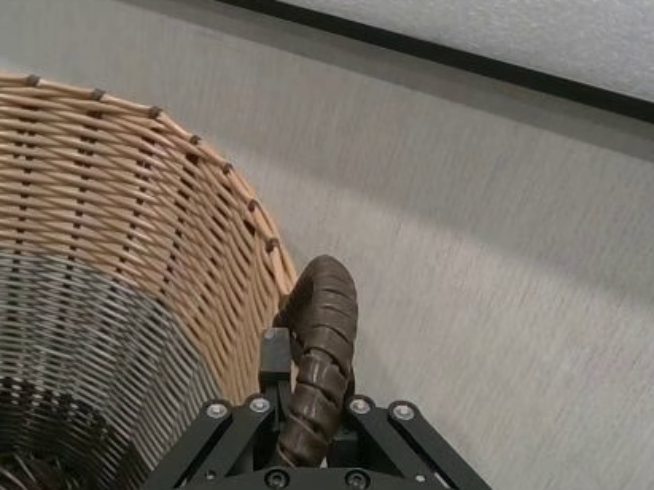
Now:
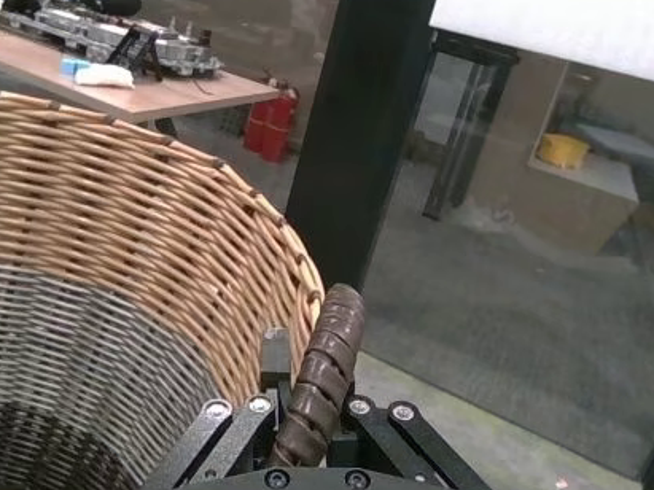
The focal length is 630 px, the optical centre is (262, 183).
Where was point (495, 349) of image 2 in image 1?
hidden
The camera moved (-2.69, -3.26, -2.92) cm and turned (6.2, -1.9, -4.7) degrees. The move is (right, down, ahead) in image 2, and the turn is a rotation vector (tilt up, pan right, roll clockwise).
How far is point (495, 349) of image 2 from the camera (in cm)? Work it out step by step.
In image 1: hidden, so can't triangulate
Depth by eye: about 184.0 cm
